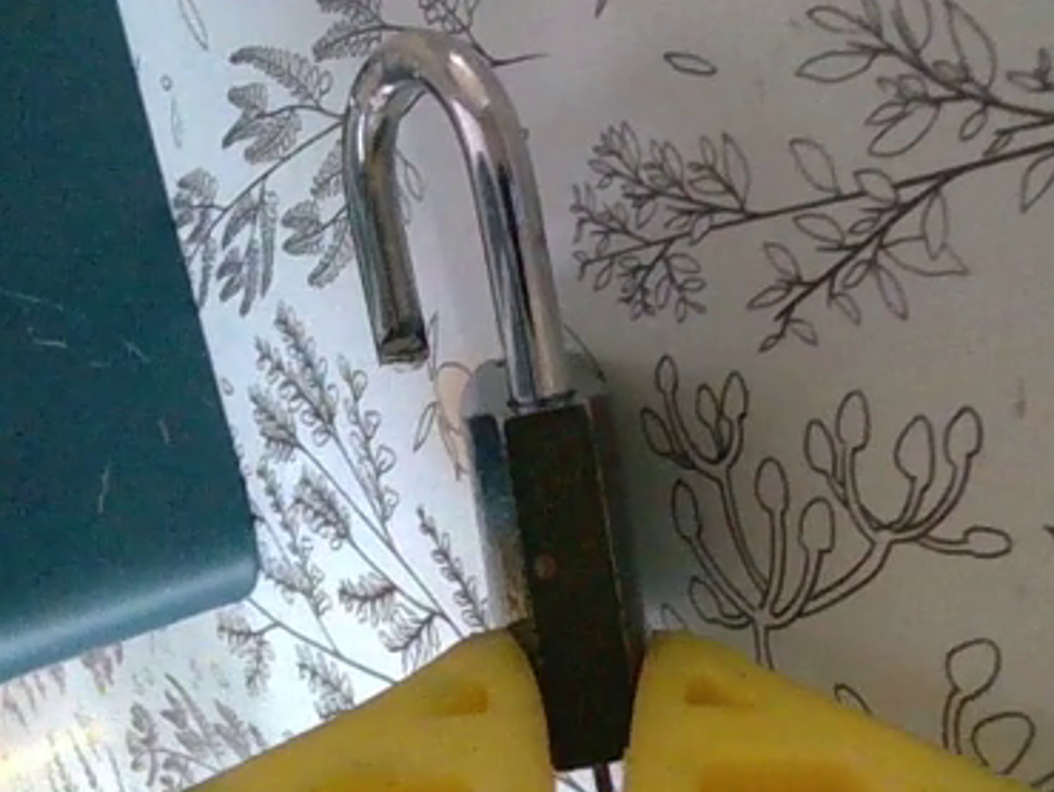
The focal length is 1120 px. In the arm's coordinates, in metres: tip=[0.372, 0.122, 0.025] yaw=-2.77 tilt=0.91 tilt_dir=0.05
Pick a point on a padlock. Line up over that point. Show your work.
Padlock: pixel (568, 534)
Spot straight below the gripper: (709, 639)
Offset right in the picture ~ -0.001 m
Offset up in the picture ~ 0.015 m
Picture right, in the arm's axes = (cos(yaw), sin(yaw)) = (cos(-2.77), sin(-2.77)) = (-0.932, -0.363)
Picture up, in the arm's axes = (-sin(yaw), cos(yaw)) = (0.363, -0.932)
Move = offset right * picture right + offset up * picture up = -0.001 * (-0.932, -0.363) + 0.015 * (0.363, -0.932) = (0.006, -0.014) m
Goal = tip + move = (0.372, 0.122) + (0.006, -0.014) = (0.378, 0.108) m
Length of the move = sqrt(0.006**2 + (-0.014)**2) = 0.015 m
Lined up already (within 0.02 m)? 0.015 < 0.02, so yes
